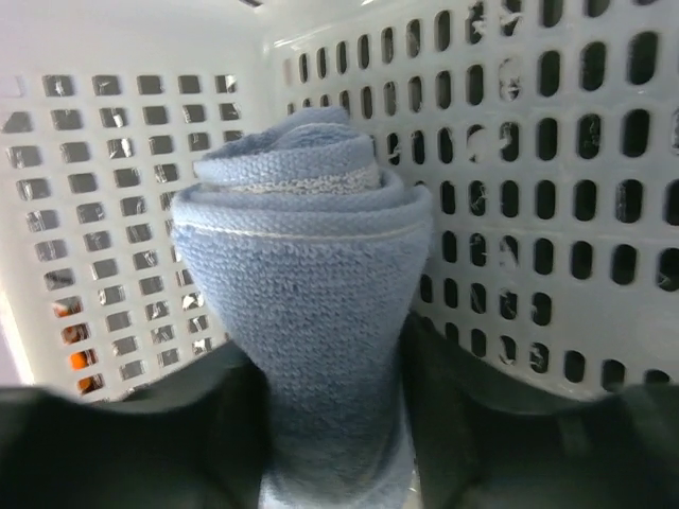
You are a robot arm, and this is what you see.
Prompt: How far off are the gripper fingertips from the blue towel at x=302, y=239? Measure in inches. Number only.
Response: 2.7

